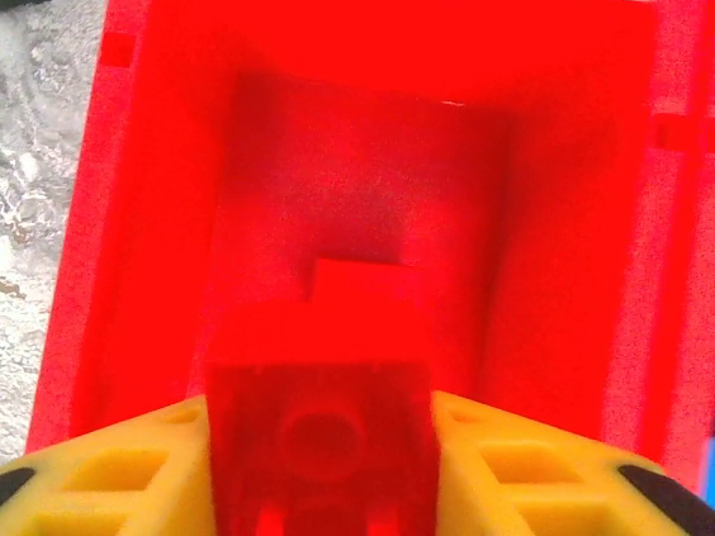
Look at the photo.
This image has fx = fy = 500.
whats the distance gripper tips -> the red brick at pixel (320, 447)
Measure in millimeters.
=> ~27 millimeters
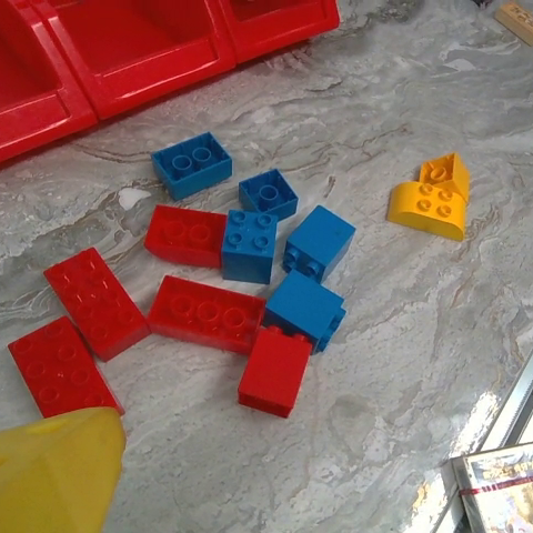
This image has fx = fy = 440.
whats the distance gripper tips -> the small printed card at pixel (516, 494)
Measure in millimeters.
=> ~205 millimeters
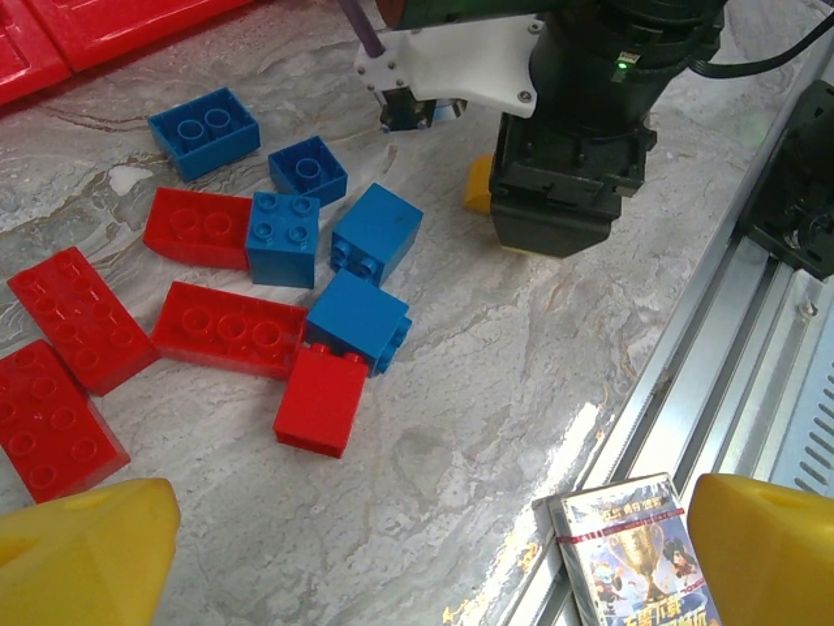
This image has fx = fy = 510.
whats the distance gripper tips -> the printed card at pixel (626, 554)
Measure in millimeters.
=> ~181 millimeters
